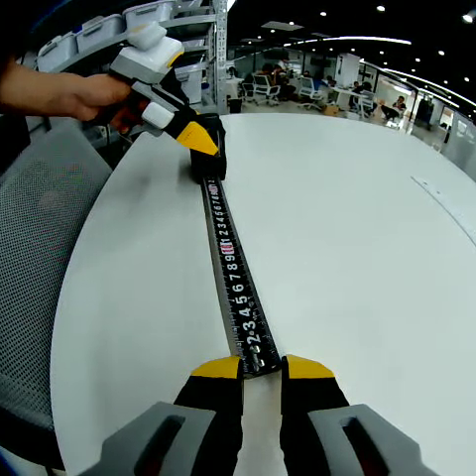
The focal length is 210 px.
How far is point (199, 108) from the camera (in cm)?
91.0
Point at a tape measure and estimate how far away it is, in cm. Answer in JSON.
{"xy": [251, 336], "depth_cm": 12.1}
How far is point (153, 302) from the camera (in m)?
0.15
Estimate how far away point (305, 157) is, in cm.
32.8
